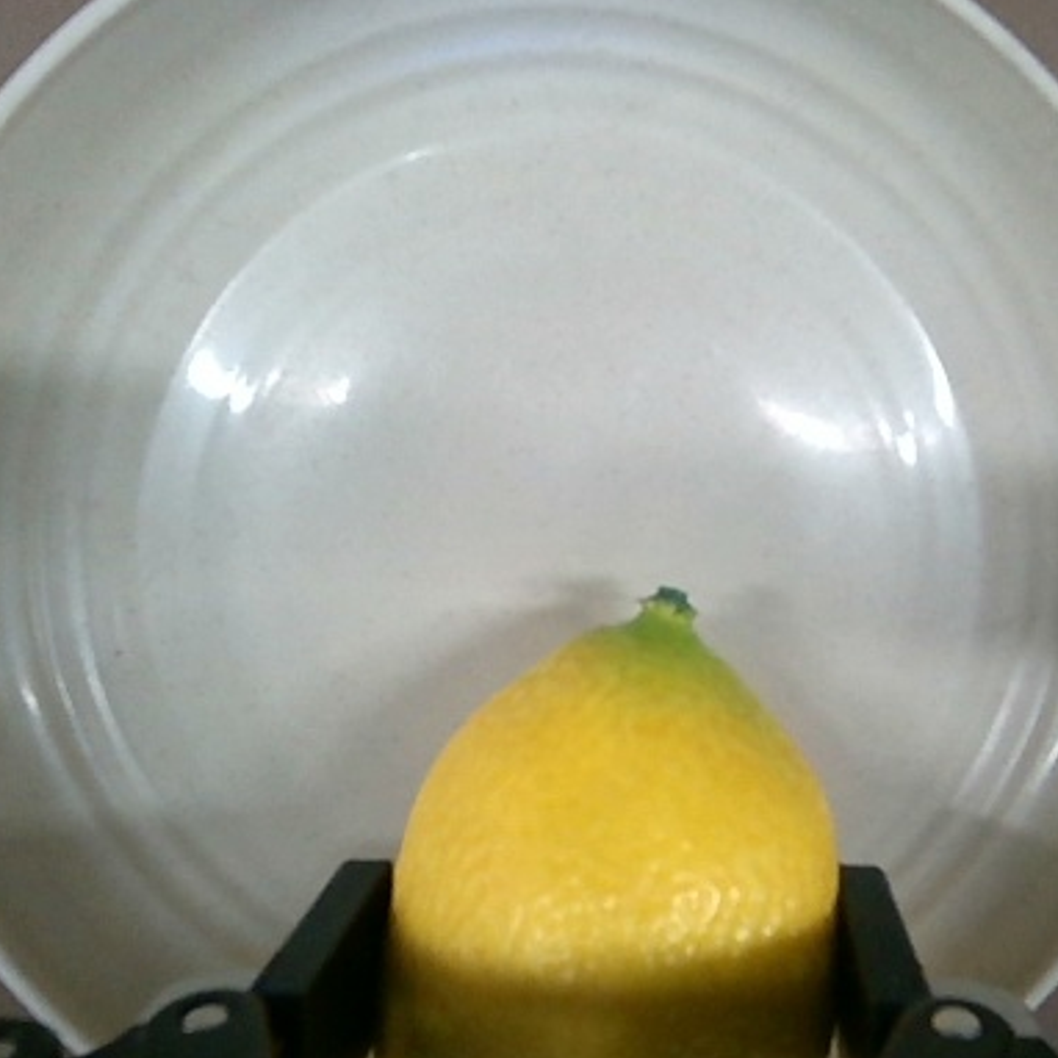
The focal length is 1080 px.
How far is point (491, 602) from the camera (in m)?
0.16
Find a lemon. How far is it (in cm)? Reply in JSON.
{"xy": [605, 998], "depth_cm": 12.1}
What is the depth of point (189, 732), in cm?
16.1
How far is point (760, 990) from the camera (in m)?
0.13
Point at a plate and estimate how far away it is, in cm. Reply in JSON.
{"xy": [469, 256], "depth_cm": 15.8}
